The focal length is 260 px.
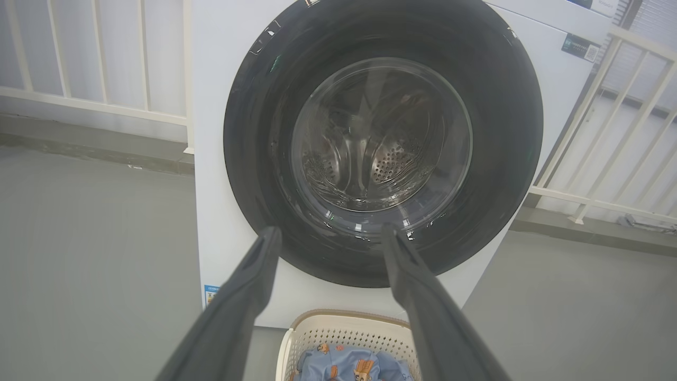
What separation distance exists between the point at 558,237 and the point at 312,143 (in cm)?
144.3

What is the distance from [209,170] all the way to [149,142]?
1023 mm

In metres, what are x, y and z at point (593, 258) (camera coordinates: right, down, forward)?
(1.163, 0.341, 1.126)

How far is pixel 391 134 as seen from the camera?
438mm

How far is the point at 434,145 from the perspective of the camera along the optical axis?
436 mm

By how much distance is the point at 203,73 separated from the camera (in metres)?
0.346

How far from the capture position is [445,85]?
1.176ft

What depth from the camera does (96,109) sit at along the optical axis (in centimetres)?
105.2

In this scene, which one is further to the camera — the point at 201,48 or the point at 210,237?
the point at 210,237

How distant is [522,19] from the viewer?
0.338 m

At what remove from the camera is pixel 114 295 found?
22.82 inches

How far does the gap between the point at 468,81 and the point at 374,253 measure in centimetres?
30.2

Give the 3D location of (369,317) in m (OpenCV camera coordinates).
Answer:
(0.065, 0.267, 0.518)

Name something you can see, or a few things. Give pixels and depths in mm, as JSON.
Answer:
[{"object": "perforated steel drum", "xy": [391, 159], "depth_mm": 461}]

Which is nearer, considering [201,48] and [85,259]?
[201,48]

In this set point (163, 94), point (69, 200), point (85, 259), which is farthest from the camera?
point (163, 94)

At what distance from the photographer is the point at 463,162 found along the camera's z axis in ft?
1.367

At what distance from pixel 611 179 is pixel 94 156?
7.658 feet
